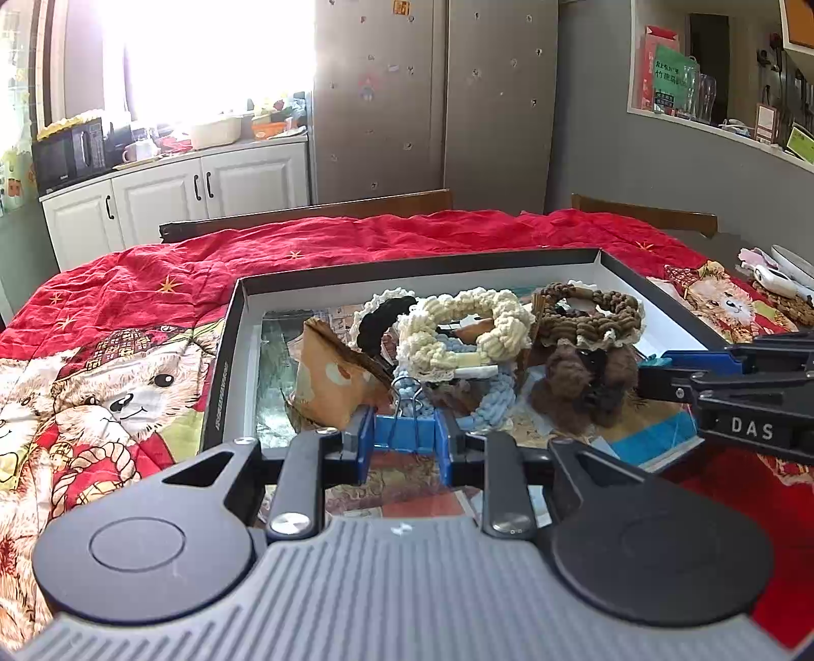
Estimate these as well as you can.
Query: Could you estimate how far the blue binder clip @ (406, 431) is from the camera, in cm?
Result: Somewhere near 13 cm.
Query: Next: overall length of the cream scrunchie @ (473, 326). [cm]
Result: 7 cm.
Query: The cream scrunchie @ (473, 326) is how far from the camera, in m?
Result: Around 0.19 m.
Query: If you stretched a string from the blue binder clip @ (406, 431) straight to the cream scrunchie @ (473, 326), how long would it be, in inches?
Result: Around 3 in.
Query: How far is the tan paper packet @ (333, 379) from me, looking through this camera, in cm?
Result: Looks like 17 cm.
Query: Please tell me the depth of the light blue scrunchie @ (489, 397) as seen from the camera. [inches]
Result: I'd estimate 7 in.
